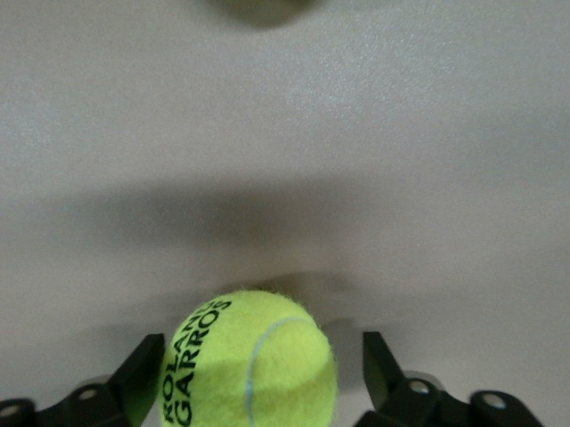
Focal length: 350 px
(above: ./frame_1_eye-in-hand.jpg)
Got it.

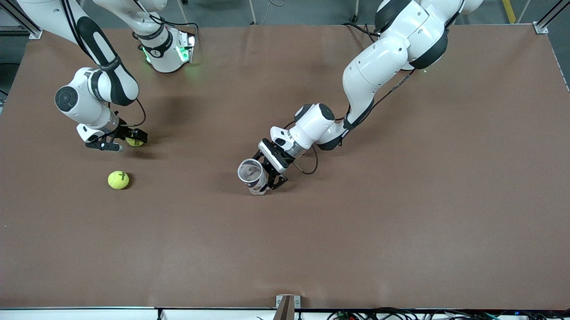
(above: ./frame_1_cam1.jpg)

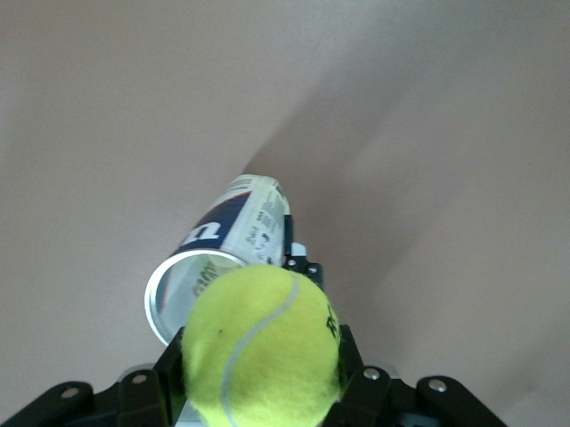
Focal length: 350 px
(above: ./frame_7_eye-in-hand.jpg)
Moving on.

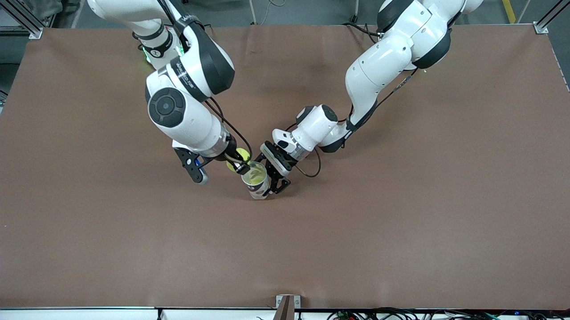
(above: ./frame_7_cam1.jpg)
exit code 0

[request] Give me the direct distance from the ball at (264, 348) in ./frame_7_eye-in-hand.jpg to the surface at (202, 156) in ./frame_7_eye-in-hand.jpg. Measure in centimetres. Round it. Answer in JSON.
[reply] {"estimate_cm": 31}
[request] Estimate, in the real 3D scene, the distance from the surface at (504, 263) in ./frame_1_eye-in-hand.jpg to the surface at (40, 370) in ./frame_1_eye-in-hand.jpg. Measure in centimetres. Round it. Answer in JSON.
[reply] {"estimate_cm": 23}
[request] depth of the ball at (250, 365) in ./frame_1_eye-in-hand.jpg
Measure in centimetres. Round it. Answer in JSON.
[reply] {"estimate_cm": 11}
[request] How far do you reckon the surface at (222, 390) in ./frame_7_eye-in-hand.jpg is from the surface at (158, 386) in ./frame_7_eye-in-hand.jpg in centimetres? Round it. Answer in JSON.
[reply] {"estimate_cm": 2}
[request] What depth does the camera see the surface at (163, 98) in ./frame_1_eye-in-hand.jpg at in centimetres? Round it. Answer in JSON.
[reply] {"estimate_cm": 14}
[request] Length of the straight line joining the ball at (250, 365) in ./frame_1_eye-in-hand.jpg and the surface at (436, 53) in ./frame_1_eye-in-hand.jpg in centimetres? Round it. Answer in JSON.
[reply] {"estimate_cm": 14}
